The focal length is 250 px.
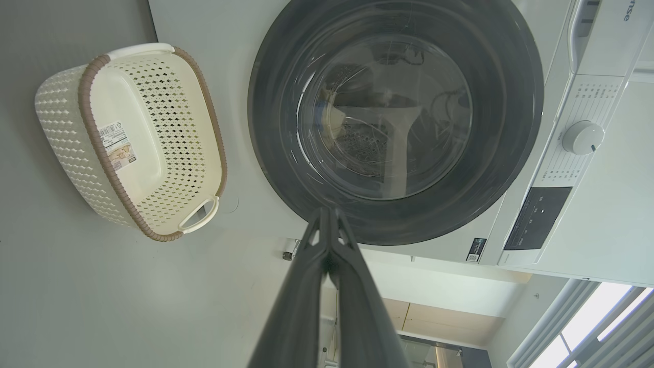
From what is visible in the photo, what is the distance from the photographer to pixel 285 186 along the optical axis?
499 millimetres

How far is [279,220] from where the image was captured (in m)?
0.582

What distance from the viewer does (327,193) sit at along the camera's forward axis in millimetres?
516

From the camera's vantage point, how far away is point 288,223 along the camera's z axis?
58.2cm

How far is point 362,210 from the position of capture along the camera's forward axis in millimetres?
507

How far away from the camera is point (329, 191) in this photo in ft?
1.696

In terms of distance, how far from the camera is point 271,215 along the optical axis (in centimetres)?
57.9

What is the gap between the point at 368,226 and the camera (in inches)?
19.74
